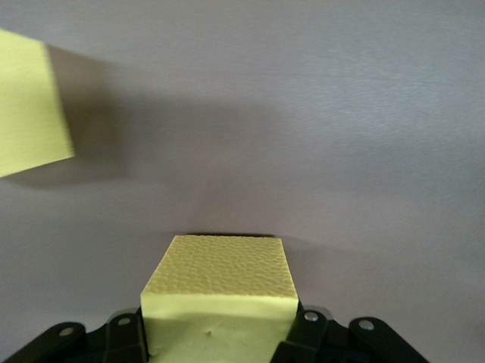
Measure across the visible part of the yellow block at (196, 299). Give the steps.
True size: about 5.7 cm
Opposite edges: (141, 299), (298, 299)
Apparent size = 298 - 141 = 157 px
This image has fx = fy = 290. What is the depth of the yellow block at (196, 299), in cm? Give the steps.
Distance from the camera = focal length * true size / apparent size = 290 * 5.7 / 157 = 10.5 cm
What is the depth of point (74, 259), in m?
0.175
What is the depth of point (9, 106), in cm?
12.5
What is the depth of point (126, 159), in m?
0.160
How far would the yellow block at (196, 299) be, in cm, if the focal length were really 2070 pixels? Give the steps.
Distance from the camera = focal length * true size / apparent size = 2070 * 5.7 / 157 = 75.2 cm
